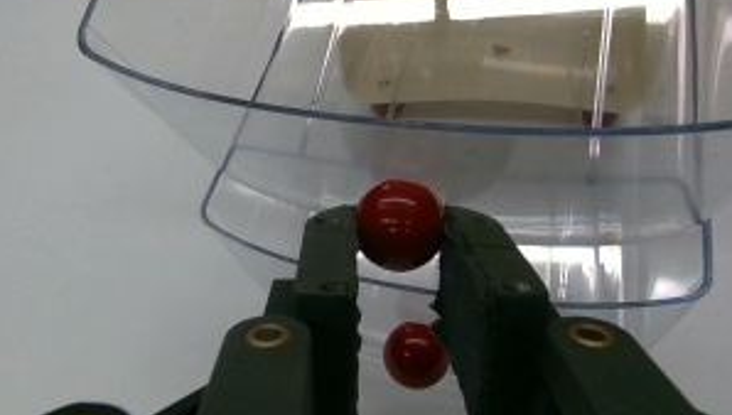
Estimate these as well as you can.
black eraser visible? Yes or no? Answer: no
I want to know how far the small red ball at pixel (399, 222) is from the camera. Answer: 10.1 centimetres
